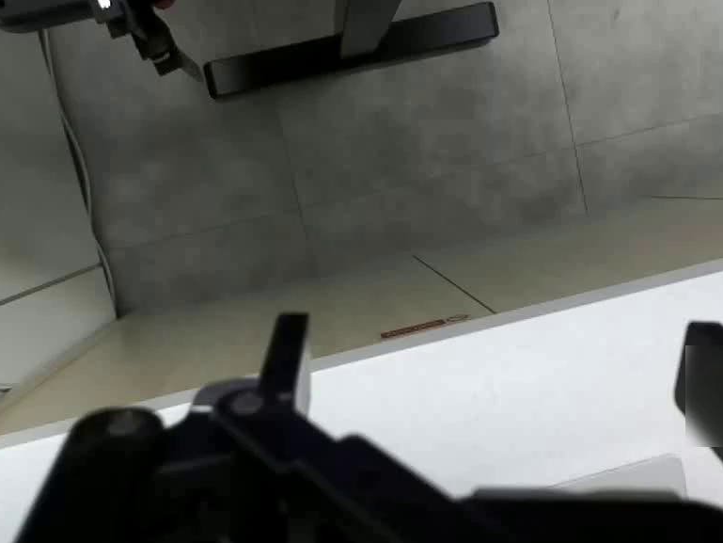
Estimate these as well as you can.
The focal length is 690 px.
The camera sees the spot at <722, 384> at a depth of 0.141 meters.
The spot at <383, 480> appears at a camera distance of 0.090 meters.
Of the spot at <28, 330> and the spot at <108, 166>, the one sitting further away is the spot at <108, 166>.
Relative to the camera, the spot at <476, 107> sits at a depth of 1.471 meters.
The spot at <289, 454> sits 0.099 meters from the camera.
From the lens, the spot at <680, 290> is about 0.606 meters away.
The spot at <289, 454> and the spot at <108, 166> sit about 1.450 meters from each other.
